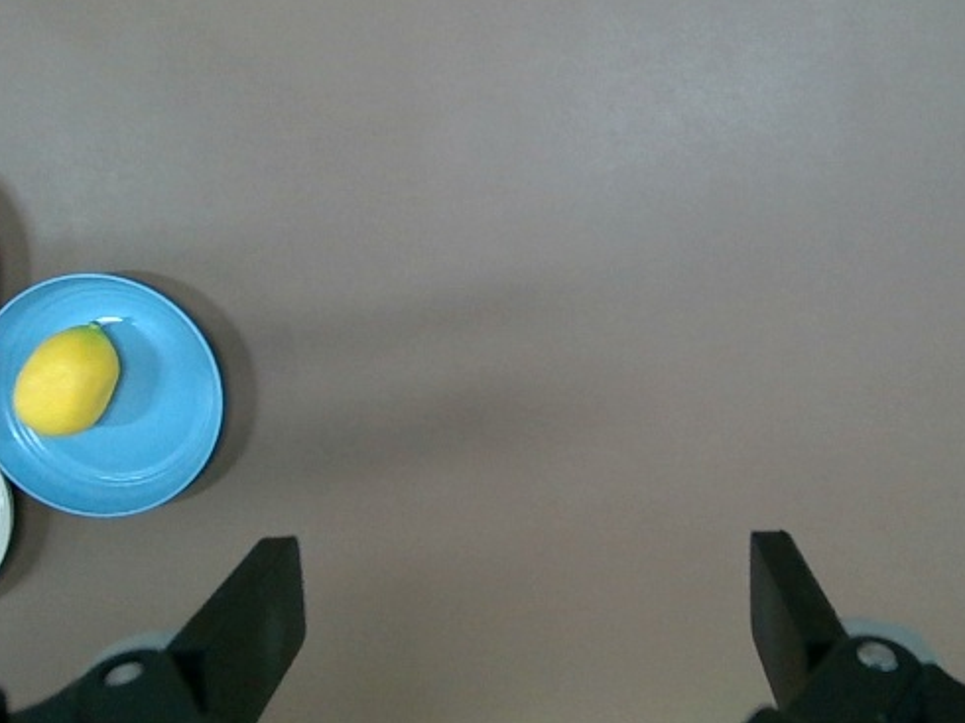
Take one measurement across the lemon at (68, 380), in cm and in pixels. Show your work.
Actual size ≈ 6.8 cm
Edge pixels: (36, 349), (102, 414)
Apparent size = √((102 - 36)² + (414 - 349)²) = 93 px
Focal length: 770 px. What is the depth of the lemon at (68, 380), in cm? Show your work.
Distance from the camera = focal length · actual size / apparent size = 770 · 6.8 / 93 = 56.3 cm
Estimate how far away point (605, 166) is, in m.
0.604
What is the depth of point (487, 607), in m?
0.646
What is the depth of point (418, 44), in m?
0.592
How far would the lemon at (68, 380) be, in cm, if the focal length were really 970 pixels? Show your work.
Distance from the camera = focal length · actual size / apparent size = 970 · 6.8 / 93 = 70.9 cm
